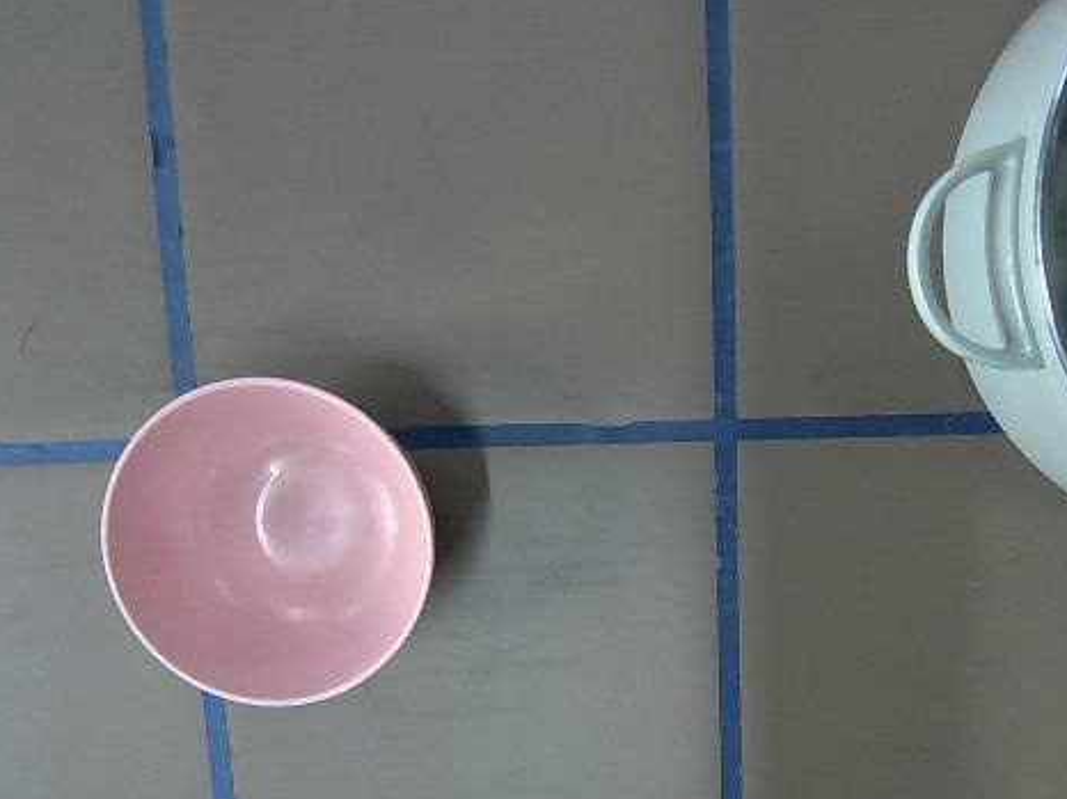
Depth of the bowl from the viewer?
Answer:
Approximately 47.4 cm.
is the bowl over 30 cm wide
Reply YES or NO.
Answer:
NO
